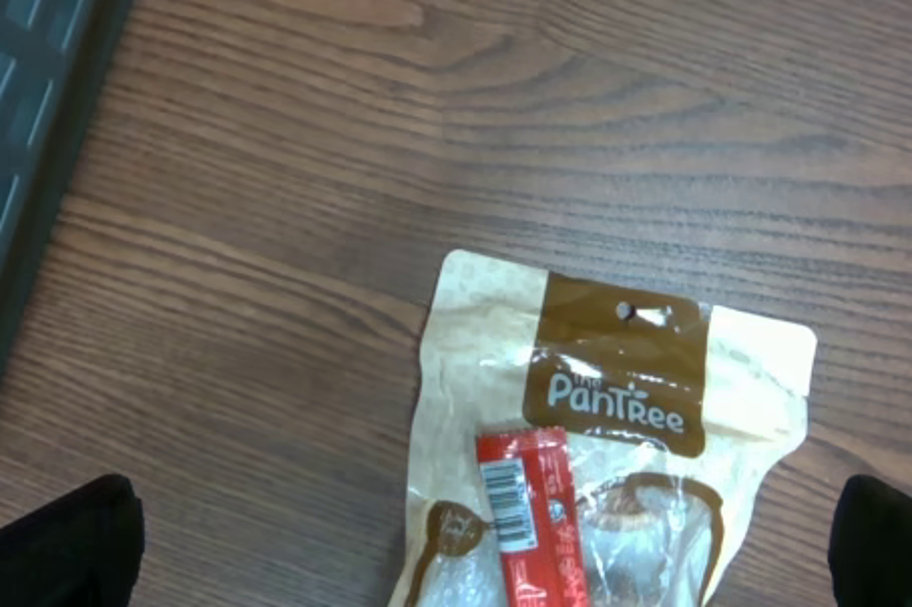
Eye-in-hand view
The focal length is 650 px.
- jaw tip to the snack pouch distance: 17.9 cm
